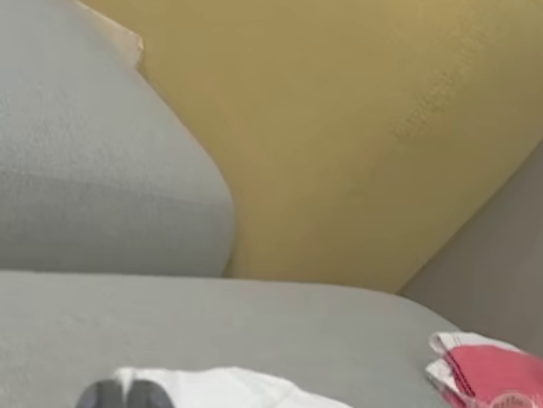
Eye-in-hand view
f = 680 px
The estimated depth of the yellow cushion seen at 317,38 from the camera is 83 cm.
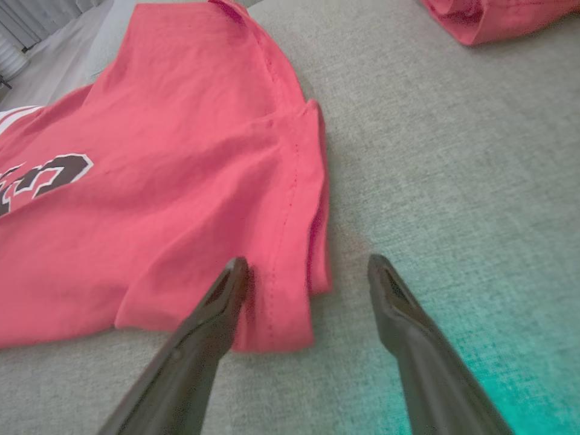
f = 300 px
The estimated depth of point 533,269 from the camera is 8 cm.
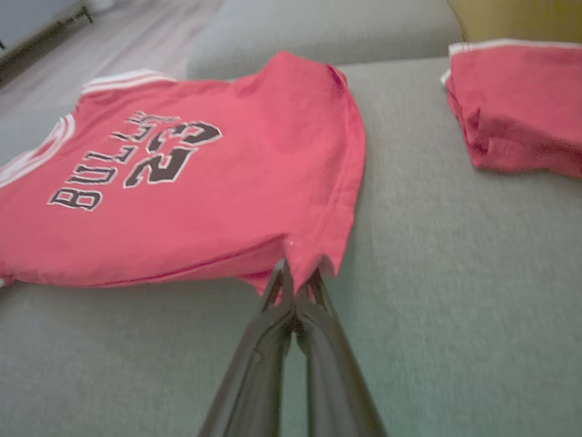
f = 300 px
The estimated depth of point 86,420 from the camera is 17 cm.
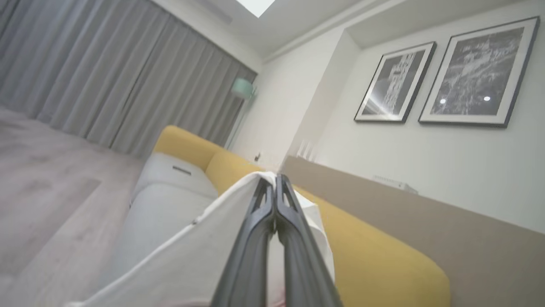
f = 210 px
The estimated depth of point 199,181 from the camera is 168 cm.
